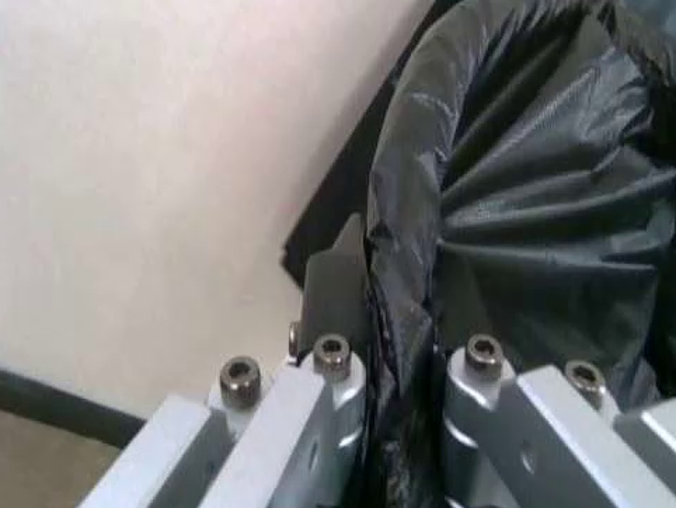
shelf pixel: no shelf visible
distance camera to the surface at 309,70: 33.7 centimetres
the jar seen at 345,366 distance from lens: can't see any jar
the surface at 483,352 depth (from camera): 9.0 centimetres
